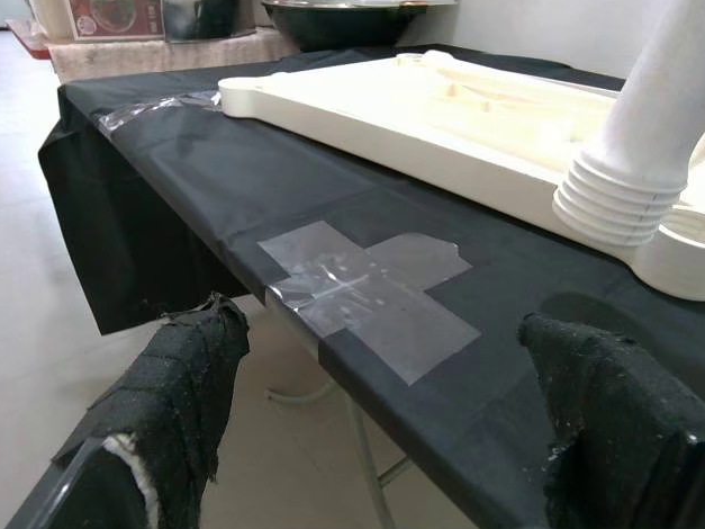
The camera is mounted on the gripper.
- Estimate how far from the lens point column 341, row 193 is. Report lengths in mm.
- 365 millimetres
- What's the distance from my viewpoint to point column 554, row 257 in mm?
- 291 millimetres
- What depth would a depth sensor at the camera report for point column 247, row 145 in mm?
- 448 millimetres
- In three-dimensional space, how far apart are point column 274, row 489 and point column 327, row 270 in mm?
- 674 millimetres
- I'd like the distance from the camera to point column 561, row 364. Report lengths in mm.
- 88 millimetres
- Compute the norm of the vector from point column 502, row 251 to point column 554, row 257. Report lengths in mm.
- 33 millimetres
